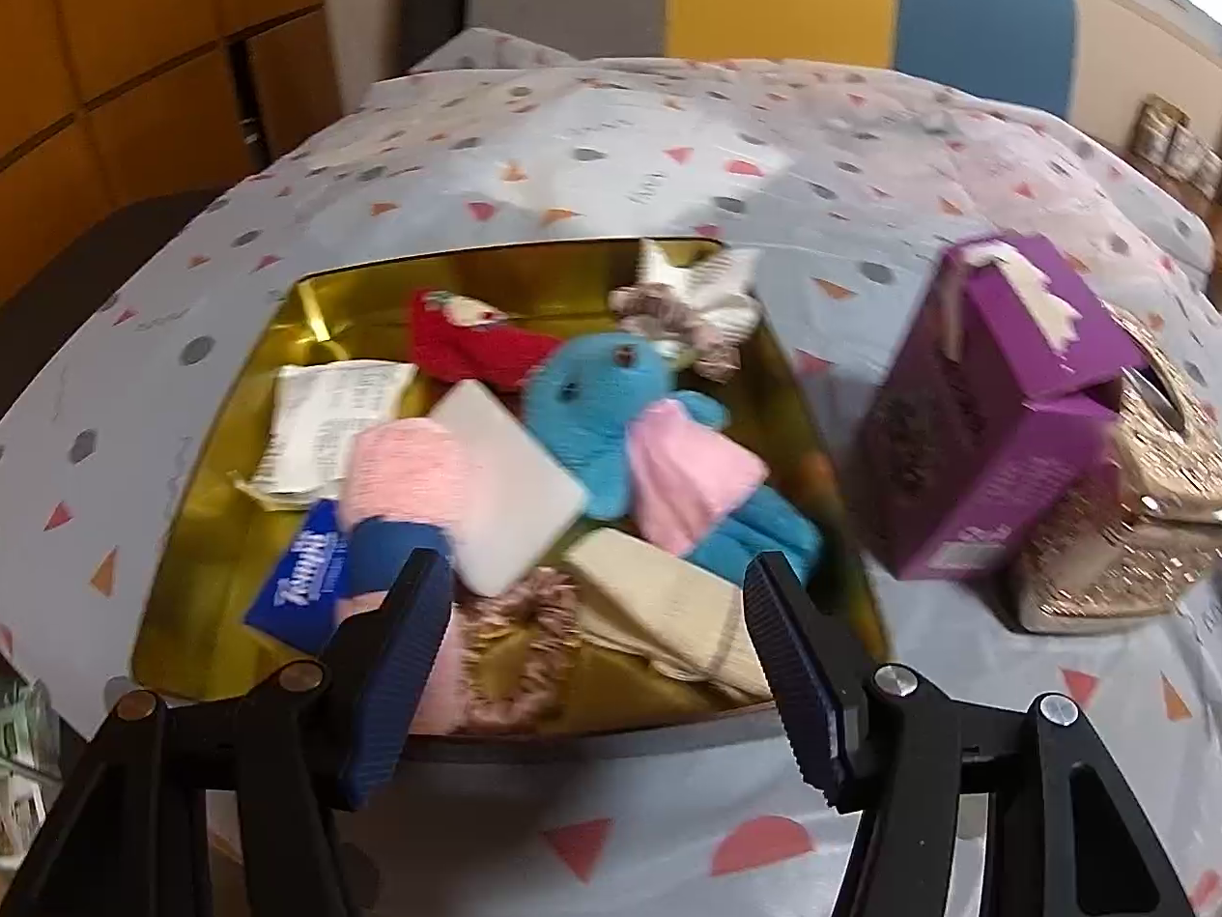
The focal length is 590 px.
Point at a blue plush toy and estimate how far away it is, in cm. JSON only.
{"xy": [645, 449], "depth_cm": 24.0}
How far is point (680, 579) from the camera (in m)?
0.21
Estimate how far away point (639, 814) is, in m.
0.18
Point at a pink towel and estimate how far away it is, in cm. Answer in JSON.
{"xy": [694, 475], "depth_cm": 23.3}
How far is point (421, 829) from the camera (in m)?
0.17
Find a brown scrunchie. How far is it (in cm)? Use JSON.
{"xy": [543, 597], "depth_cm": 21.6}
